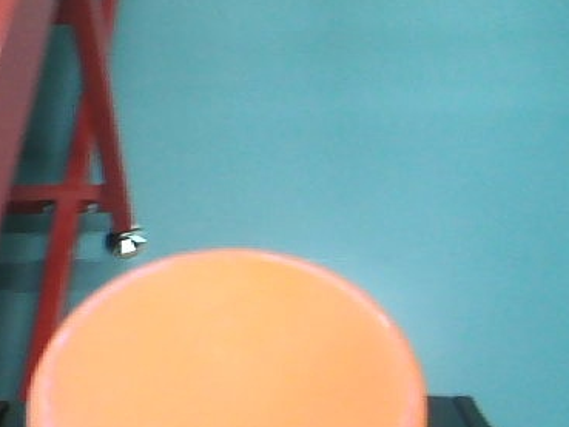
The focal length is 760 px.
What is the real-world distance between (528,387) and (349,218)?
0.444 m

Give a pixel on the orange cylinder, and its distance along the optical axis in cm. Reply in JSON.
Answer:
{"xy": [228, 421], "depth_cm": 9.5}

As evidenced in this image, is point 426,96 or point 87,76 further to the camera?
point 426,96

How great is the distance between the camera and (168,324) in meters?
0.106

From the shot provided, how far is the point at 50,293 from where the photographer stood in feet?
4.049

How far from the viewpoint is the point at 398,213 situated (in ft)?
4.953

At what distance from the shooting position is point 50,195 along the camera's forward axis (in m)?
1.346

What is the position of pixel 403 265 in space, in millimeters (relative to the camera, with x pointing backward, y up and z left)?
(-1427, -97, -217)

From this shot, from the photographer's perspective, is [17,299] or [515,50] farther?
[515,50]

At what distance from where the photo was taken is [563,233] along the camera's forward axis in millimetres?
1490

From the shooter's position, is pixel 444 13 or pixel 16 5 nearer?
pixel 16 5

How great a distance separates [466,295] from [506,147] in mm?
402

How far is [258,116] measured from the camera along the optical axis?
1691 mm

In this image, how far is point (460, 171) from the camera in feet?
5.212

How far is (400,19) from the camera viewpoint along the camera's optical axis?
6.363 feet

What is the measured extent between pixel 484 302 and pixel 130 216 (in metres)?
0.659

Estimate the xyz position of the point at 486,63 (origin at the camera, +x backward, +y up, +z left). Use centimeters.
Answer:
(-182.7, 34.5, -46.4)

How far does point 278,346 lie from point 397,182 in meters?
1.479
